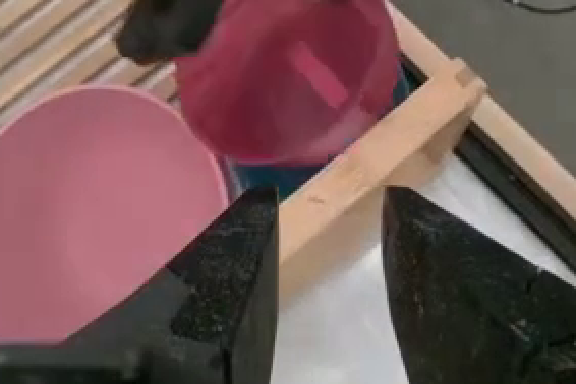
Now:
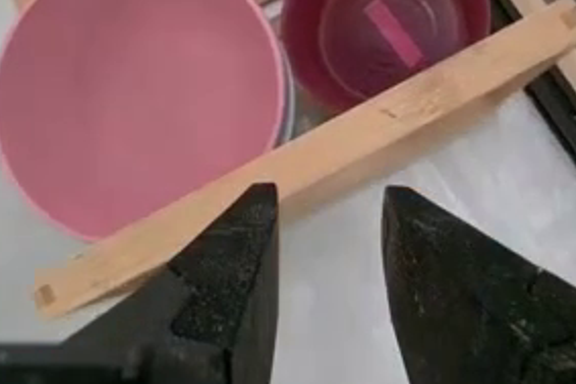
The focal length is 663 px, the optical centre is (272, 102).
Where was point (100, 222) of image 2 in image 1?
hidden
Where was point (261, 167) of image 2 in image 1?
hidden
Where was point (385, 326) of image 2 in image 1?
out of view
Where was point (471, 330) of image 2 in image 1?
on the gripper
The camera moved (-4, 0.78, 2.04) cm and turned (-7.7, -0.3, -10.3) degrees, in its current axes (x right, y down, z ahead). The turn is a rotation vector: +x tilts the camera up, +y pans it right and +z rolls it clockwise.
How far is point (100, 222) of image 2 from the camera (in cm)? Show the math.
Match in image 1: hidden, so can't triangulate
Depth ≈ 31.7 cm
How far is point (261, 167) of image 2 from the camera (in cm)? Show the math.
Match in image 1: hidden, so can't triangulate
Depth ≈ 27.0 cm
